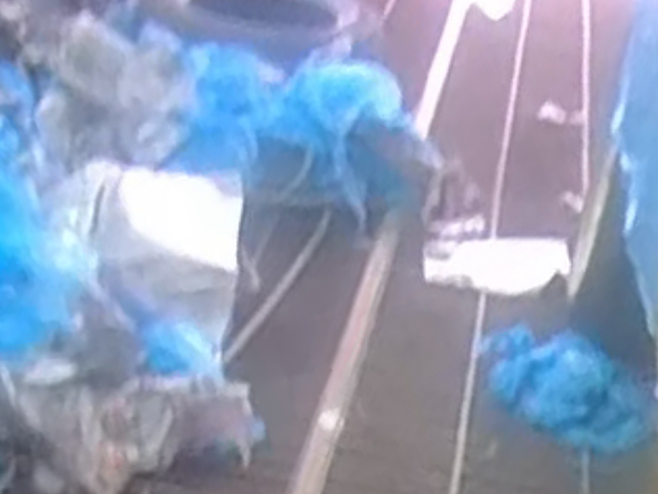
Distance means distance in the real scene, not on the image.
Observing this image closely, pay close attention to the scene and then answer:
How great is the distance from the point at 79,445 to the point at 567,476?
0.643 m

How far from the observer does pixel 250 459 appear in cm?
163.4

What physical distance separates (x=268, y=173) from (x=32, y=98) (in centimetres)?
44.6

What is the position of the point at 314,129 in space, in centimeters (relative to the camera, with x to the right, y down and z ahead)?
(-2.5, -19.8, 226.8)

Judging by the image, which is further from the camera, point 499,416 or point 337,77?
point 337,77

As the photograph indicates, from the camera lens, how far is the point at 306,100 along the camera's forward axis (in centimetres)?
228.6

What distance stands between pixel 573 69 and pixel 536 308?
86.8 centimetres

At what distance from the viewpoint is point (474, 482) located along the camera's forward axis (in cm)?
174.7

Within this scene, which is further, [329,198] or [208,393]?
[329,198]

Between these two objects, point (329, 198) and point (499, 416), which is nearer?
point (499, 416)

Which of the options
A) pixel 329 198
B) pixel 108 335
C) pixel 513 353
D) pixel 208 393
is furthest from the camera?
pixel 329 198

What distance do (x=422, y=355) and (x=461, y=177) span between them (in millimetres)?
605

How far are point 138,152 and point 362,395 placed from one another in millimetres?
689

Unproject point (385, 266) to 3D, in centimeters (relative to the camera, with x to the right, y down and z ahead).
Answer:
(8.9, 3.2, 213.9)

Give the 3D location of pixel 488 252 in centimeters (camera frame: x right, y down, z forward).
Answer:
(26.7, 0.9, 224.5)

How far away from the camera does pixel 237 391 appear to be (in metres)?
1.539

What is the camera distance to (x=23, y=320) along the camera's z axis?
174.6 centimetres

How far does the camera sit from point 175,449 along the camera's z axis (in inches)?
64.26

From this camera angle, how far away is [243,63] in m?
2.318

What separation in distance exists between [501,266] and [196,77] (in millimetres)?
618

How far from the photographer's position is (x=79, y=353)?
175.3cm

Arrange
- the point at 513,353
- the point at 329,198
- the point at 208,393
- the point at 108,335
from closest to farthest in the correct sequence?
the point at 208,393 < the point at 108,335 < the point at 513,353 < the point at 329,198

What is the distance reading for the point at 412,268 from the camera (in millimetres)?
2148
